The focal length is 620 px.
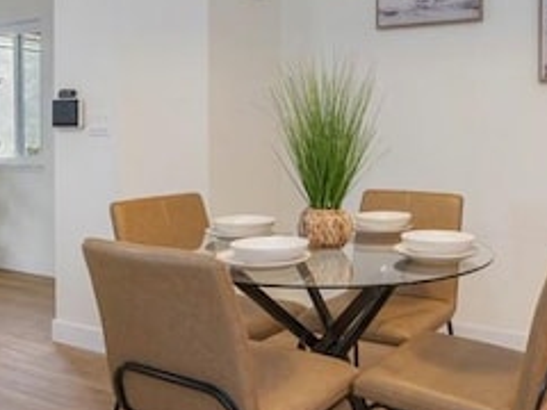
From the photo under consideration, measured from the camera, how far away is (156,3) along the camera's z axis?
328 cm

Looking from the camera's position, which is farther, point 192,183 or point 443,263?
point 192,183

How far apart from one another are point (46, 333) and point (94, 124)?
1.26 meters

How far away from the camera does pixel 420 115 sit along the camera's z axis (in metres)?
3.35

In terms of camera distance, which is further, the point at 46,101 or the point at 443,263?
the point at 46,101

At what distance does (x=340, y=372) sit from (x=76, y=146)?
2285 millimetres

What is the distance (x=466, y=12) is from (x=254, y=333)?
1980mm

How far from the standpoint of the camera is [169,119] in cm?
342

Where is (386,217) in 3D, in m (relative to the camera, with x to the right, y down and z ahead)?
(0.43, 0.04, 2.31)

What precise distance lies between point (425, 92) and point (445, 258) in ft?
5.50

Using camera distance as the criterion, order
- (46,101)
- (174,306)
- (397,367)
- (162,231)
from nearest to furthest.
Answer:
(174,306) → (397,367) → (162,231) → (46,101)

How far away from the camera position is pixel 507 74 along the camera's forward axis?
3056mm

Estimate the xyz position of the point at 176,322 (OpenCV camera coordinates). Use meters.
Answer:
(-0.21, 0.26, 1.49)

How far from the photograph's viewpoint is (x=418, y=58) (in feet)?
10.9

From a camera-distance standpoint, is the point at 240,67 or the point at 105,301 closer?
the point at 105,301

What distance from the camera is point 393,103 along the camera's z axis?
3.43 meters

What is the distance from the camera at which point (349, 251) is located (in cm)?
208

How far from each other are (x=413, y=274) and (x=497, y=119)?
5.53ft

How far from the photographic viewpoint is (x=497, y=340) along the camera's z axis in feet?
10.6

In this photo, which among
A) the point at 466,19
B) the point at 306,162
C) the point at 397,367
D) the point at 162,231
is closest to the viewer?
the point at 397,367

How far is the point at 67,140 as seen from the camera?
355 centimetres

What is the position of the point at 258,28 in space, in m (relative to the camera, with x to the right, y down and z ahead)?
(-0.08, -1.08, 3.66)

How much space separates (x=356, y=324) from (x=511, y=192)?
147 centimetres
